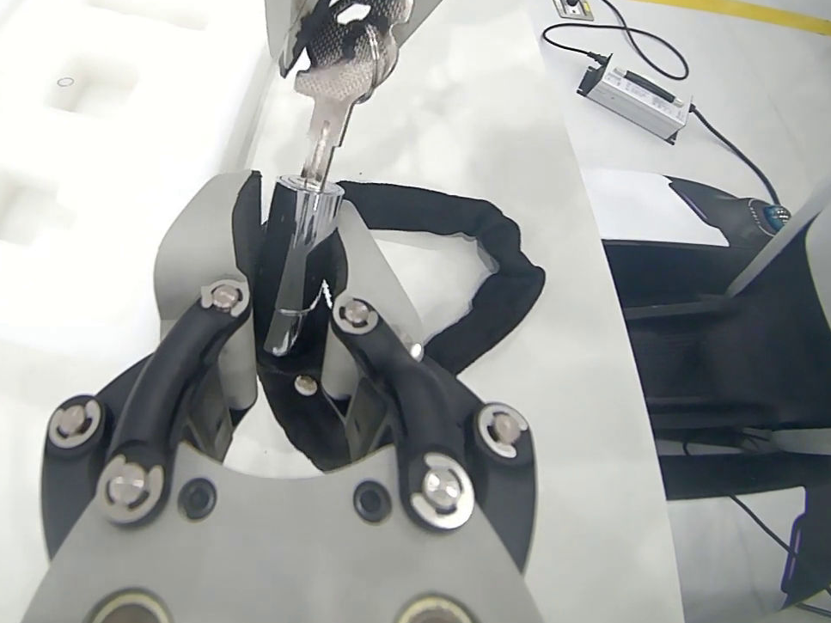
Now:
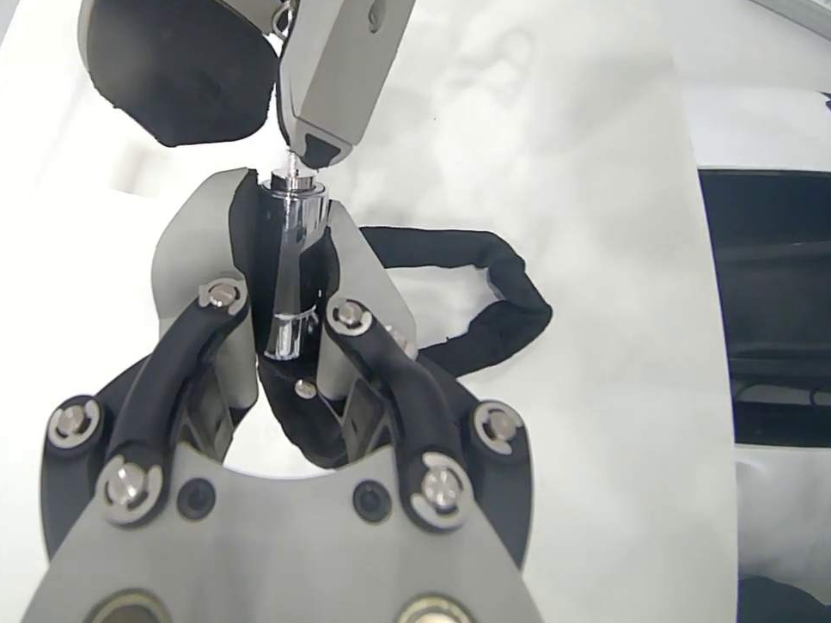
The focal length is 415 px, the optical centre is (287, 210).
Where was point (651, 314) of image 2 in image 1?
[579, 375]
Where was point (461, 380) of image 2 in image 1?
hidden
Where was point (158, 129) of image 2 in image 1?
moved
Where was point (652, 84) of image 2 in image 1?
[554, 152]
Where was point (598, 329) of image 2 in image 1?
[533, 393]
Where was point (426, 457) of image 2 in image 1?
on the gripper
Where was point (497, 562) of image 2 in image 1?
on the gripper
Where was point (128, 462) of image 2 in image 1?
on the gripper
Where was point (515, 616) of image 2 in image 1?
on the gripper
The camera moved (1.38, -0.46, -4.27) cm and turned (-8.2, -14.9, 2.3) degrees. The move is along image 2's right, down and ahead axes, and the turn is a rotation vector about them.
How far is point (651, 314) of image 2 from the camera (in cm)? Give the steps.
Same point in image 1: (579, 375)
Lens distortion: too large to triangulate
Depth by eye ≈ 24.1 cm
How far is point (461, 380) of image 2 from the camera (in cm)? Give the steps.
Same point in image 1: hidden, so can't triangulate
Depth by eye ≈ 24.9 cm
